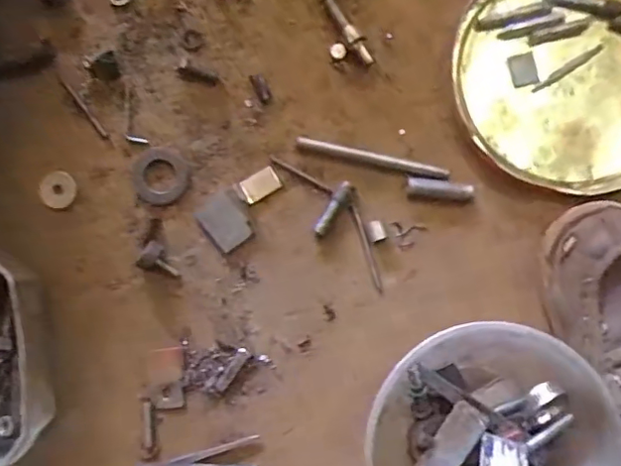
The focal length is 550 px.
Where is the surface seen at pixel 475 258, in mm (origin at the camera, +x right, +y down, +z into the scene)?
(132, 20, 441)

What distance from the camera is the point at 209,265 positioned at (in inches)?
17.63

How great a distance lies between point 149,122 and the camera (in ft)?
1.461

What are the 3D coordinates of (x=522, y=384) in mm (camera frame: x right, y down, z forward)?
(161, 115, 420)

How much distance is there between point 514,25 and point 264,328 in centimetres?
31.1

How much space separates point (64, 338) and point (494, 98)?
1.302 feet

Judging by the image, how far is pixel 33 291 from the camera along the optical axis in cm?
42.3

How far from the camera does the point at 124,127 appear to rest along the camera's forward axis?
445 millimetres

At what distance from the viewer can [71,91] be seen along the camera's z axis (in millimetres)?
438

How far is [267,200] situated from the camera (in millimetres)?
447

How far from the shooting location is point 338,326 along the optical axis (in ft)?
1.457

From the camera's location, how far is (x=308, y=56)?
446 mm

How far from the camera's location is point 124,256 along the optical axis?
0.448 meters

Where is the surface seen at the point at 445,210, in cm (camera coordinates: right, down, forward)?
(10.8, -1.8, 44.1)

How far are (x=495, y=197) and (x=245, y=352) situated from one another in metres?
0.233

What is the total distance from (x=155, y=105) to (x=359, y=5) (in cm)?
18.2

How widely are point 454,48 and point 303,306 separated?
9.32 inches

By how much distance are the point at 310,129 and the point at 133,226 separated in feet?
0.538
